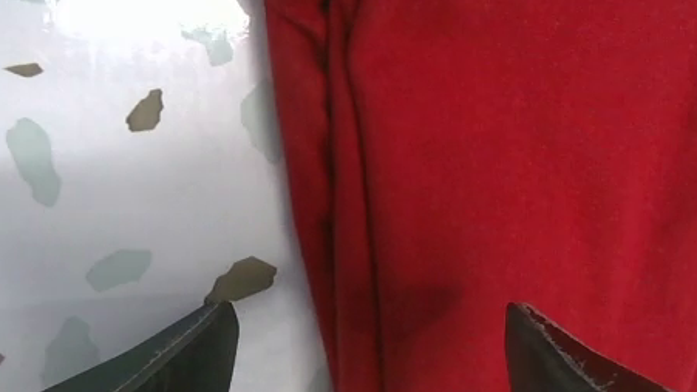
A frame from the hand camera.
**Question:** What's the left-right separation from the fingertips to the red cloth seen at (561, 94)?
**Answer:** Probably 0.054 metres right.

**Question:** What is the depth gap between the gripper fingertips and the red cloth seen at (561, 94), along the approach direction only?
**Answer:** It's 0.056 metres.

